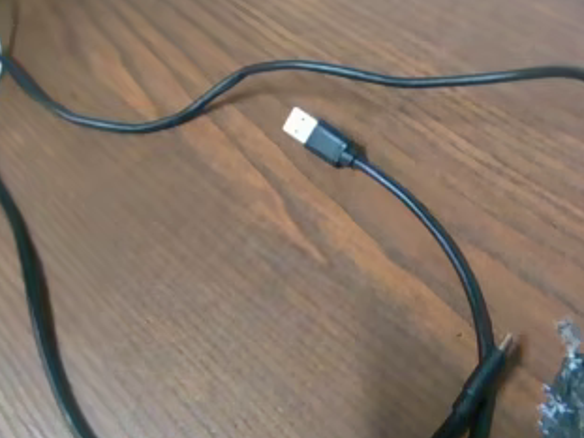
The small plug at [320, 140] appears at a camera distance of 273mm.
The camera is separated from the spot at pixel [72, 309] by 246mm.
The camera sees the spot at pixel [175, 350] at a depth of 235mm.
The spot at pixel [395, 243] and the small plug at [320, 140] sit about 57mm from each other.
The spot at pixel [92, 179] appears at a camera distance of 280mm.
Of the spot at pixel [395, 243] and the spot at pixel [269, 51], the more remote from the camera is the spot at pixel [269, 51].
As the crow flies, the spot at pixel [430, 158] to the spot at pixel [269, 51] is 103mm.
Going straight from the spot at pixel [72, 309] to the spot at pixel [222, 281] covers 63mm.
